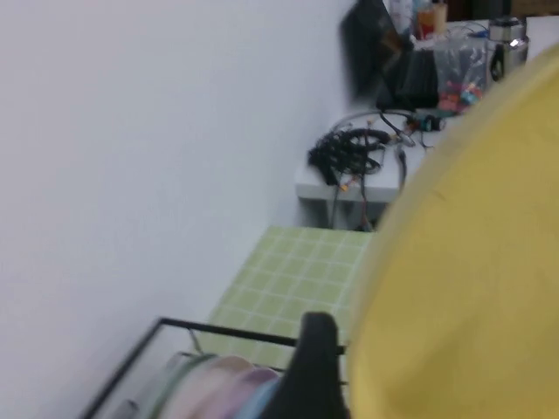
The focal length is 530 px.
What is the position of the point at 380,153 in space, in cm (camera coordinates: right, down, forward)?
(21.7, -13.2, 109.9)

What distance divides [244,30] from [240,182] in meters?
0.23

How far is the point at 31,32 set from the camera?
457 millimetres

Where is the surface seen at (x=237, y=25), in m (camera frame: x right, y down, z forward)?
(-0.057, -0.280, 0.777)

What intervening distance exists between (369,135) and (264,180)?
1.097ft

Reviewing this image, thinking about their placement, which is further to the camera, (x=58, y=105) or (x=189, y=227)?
(x=189, y=227)

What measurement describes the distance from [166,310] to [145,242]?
0.10m

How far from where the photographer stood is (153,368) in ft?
2.10

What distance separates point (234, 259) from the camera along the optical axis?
2.662 ft

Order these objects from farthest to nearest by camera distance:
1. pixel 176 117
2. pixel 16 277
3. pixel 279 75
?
pixel 279 75 > pixel 176 117 > pixel 16 277

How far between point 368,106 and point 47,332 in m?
1.01

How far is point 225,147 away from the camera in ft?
2.52

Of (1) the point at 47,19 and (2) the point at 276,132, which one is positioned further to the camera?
(2) the point at 276,132

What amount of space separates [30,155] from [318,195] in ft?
2.13

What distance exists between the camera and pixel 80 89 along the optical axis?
512mm

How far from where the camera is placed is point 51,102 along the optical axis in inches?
18.98

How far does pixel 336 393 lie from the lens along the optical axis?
0.255 feet

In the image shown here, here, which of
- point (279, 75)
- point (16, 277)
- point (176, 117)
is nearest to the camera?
point (16, 277)

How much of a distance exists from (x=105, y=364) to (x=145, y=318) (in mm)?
73

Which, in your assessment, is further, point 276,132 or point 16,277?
point 276,132

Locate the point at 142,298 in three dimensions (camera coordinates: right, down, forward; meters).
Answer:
(-0.155, 0.096, 0.614)

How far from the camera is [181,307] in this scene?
68.7 cm

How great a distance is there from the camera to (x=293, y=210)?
39.61 inches
